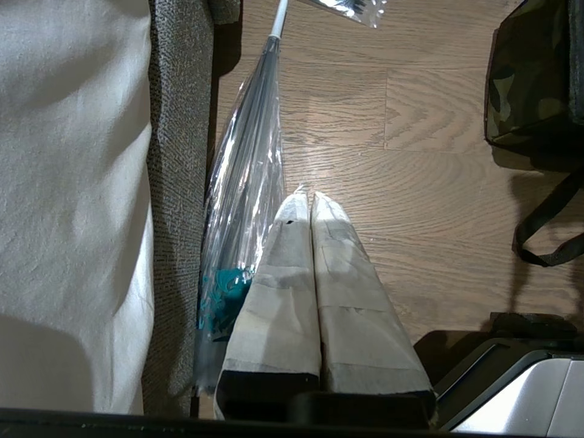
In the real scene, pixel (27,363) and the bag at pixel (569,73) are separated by 0.575 meters, point to point.
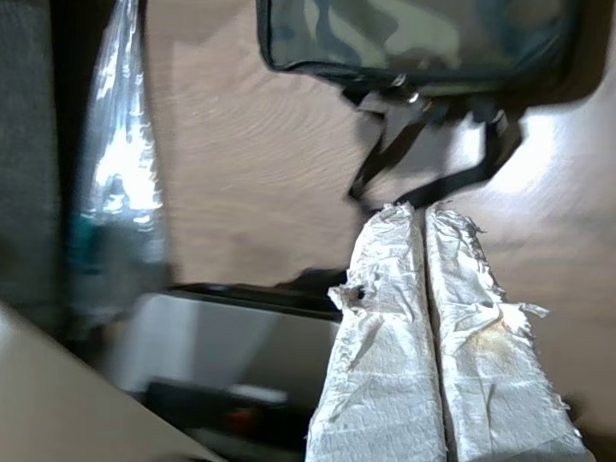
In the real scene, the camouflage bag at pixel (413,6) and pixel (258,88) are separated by 0.346 meters, point to point.
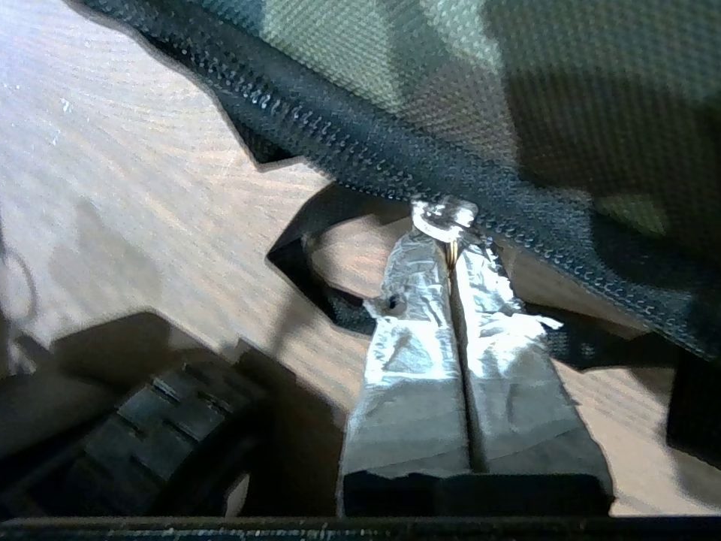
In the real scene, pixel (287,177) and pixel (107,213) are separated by 0.191 meters, point to point.
